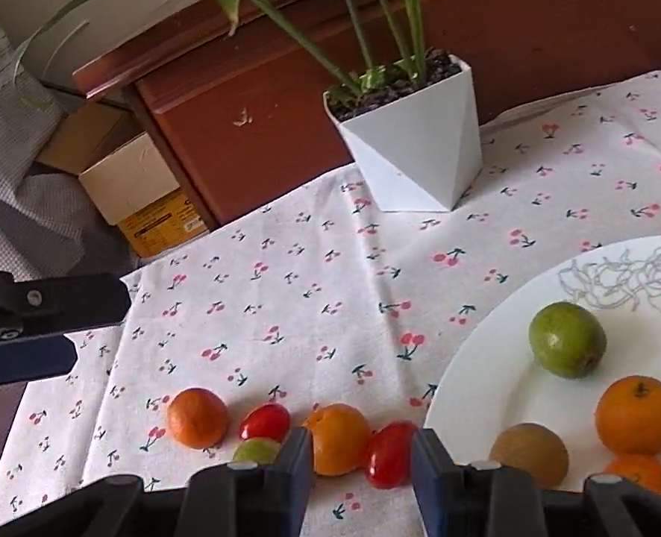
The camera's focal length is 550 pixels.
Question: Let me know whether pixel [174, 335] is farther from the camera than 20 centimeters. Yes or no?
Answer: yes

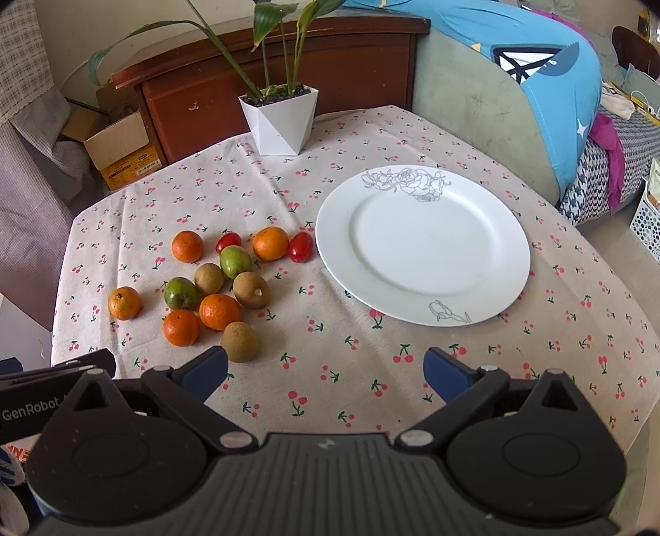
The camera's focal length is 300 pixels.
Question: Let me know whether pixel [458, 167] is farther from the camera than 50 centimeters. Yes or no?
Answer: no

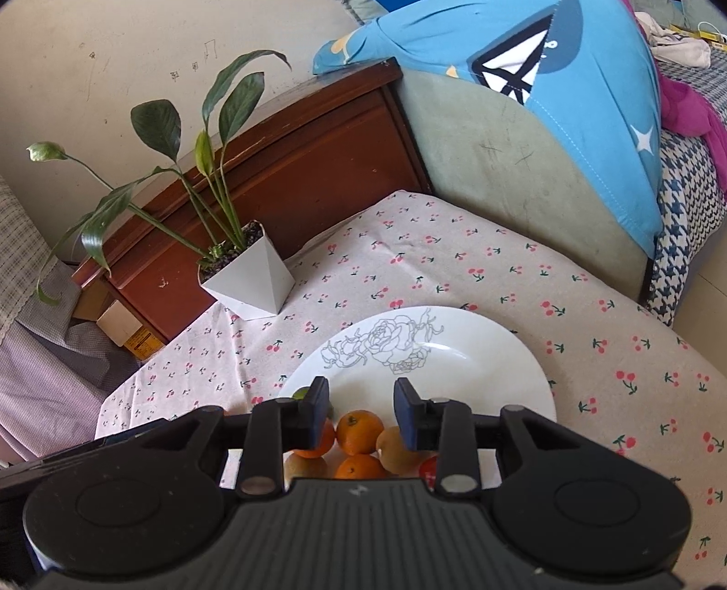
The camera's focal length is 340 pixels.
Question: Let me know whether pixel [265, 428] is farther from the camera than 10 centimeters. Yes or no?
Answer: no

